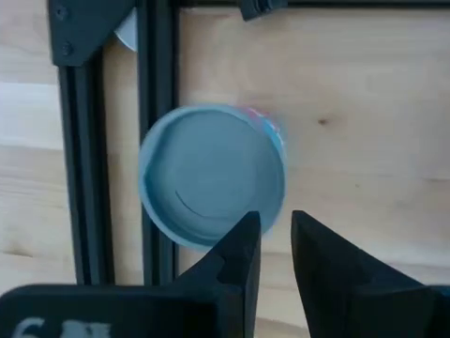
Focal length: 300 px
Getting the fingertips onto the grey lid requires moving 2 centimetres left, 1 centimetre up and 3 centimetres forward.
